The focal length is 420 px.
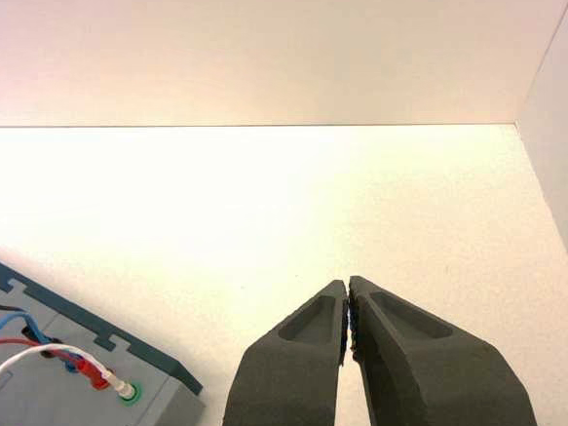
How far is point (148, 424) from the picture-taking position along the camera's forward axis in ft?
0.876

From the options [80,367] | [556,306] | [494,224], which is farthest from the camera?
[494,224]

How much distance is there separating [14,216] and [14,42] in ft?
0.615

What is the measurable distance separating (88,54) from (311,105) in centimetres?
25.4

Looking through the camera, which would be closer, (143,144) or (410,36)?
(410,36)

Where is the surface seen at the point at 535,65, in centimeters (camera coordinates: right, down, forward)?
(28.8, -16.9, 44.8)

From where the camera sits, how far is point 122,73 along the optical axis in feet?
1.621

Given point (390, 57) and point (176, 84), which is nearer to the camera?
point (390, 57)

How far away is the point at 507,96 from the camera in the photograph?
0.482 metres

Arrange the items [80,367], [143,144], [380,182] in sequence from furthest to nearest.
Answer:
[143,144] → [380,182] → [80,367]

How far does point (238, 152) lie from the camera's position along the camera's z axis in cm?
51.8

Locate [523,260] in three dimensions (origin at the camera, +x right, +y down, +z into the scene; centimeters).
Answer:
(24.6, 4.9, 40.2)

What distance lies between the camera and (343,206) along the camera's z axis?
458 millimetres

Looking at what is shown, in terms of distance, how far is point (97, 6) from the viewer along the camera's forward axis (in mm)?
432

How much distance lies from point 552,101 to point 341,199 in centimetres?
25.7

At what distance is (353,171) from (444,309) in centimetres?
19.1

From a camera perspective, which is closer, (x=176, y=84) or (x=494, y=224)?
(x=494, y=224)

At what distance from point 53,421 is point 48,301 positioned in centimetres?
8.7

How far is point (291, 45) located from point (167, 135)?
7.92 inches

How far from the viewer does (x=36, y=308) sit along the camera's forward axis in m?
0.319

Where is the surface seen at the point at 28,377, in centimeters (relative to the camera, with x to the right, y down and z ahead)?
(-16.8, 11.0, 29.0)

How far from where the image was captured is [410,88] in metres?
0.481

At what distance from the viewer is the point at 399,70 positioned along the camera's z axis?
463 millimetres
